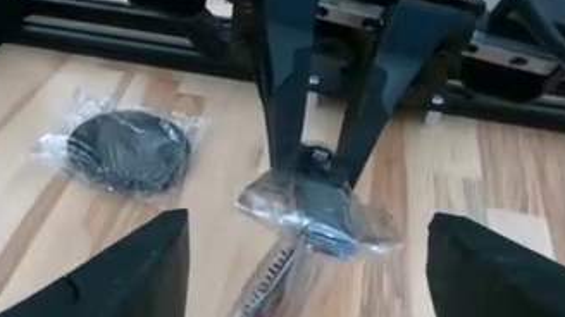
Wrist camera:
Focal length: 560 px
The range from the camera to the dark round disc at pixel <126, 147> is 429 mm.
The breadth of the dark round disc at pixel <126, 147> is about 98 mm.
